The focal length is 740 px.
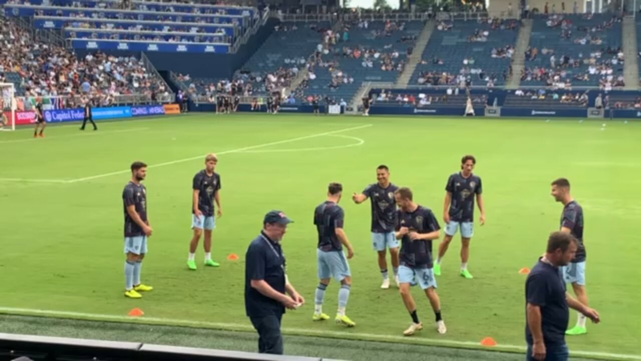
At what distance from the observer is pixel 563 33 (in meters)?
70.5

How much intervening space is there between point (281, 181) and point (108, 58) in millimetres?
45333

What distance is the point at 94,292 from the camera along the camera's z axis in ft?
38.3

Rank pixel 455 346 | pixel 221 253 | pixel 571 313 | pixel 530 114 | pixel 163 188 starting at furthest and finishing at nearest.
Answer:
1. pixel 530 114
2. pixel 163 188
3. pixel 221 253
4. pixel 571 313
5. pixel 455 346

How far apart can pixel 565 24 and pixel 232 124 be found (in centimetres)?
3836

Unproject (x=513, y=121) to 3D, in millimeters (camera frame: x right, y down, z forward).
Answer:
(14552, -4485, 55656)

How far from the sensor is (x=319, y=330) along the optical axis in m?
9.93

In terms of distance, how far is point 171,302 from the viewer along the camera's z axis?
11.2 metres

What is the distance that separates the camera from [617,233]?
52.6ft

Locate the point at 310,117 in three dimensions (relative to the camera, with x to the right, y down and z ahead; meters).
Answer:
(-0.83, -5.10, 59.75)

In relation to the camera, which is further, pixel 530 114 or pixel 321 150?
pixel 530 114

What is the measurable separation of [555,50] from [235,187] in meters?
53.5

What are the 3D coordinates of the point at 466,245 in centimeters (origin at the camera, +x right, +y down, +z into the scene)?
(249, 112, 1259)

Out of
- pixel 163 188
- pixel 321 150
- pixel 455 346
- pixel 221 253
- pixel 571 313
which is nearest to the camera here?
pixel 455 346

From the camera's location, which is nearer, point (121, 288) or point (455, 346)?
point (455, 346)

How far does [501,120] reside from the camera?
185 feet

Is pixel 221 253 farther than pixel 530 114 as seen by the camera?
No

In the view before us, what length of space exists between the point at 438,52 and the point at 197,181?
61377 millimetres

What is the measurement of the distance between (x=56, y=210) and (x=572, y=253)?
14887 millimetres

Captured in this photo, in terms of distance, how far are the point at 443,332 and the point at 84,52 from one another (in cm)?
6001

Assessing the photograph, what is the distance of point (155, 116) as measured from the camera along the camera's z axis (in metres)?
60.2

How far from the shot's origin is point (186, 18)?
7444 centimetres

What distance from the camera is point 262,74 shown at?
239 feet
